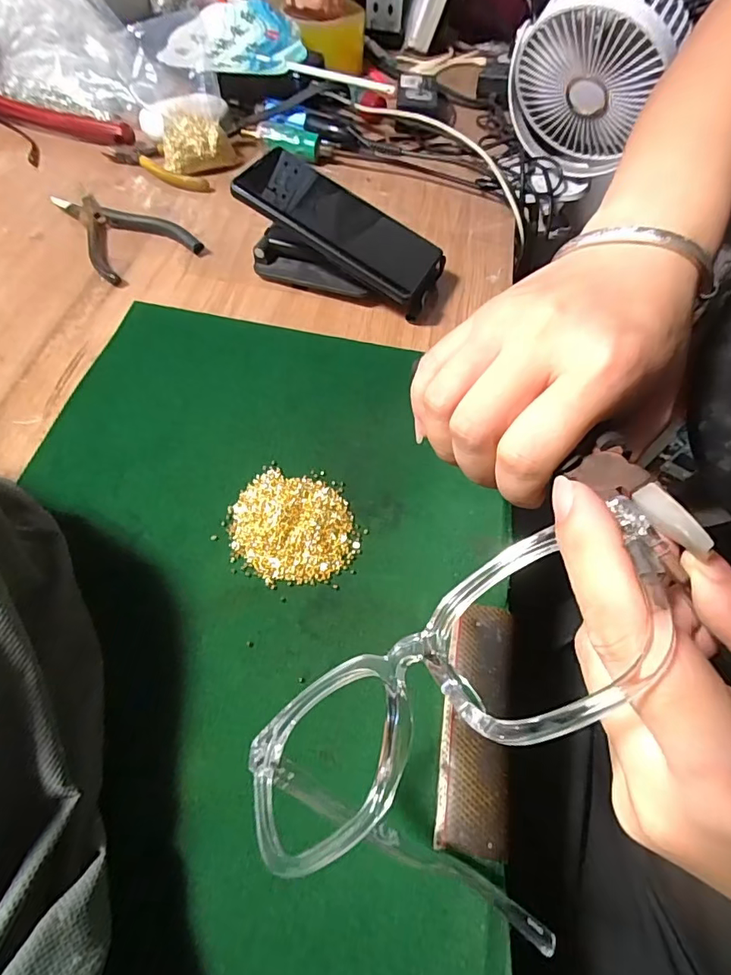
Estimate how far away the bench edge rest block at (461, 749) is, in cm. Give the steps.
Edges: (477, 606), (469, 857)
Physical span across the line of sight ≈ 13.1 cm
Span in the image = √((477 − 469)² + (857 − 606)²) = 251 px
Focal length ≈ 490 px
Distance = focal length × physical span ÷ span in the image = 490 × 13.1 ÷ 251 = 25.6 cm
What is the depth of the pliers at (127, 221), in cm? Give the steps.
Edges: (51, 202), (206, 249)
Physical span across the line of sight ≈ 14.8 cm
Span in the image = √((206 − 51)² + (249 − 202)²) = 162 px
Distance = focal length × physical span ÷ span in the image = 490 × 14.8 ÷ 162 = 44.8 cm
